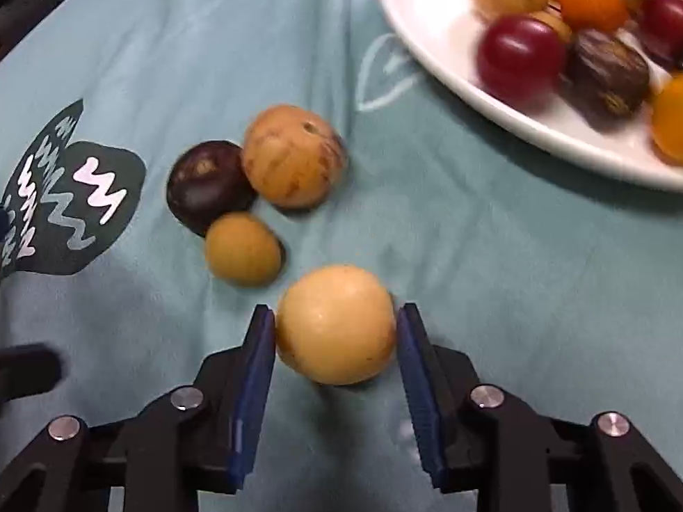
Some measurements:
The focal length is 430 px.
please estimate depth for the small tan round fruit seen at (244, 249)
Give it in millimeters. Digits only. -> 149
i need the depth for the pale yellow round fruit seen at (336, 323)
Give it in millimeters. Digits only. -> 118
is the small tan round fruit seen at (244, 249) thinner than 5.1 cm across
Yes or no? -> Yes.
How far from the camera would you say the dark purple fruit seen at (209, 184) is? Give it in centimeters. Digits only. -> 16.8
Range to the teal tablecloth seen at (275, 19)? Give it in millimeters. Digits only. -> 246
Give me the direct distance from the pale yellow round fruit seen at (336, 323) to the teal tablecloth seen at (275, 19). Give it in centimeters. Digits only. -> 20.1
